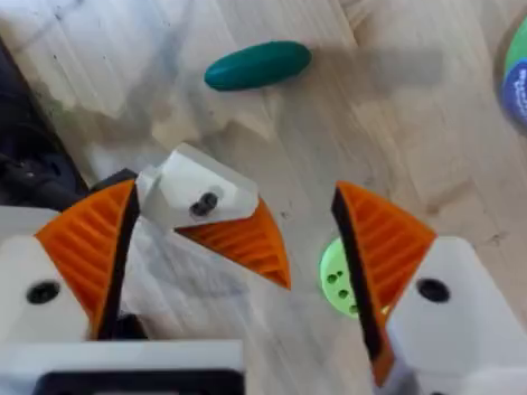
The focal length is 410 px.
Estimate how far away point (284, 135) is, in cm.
36.9
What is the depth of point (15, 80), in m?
0.38
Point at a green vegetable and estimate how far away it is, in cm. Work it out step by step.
Position in the image: (256, 65)
Edge pixels: (204, 79), (311, 52)
Size in the image = sqrt((311 - 204)^2 + (79 - 52)^2) = 110 px
Real size: about 9.0 cm
Depth = focal length * real size / size in the image = 410 * 9.0 / 110 = 33.5 cm
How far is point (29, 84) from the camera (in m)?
0.39
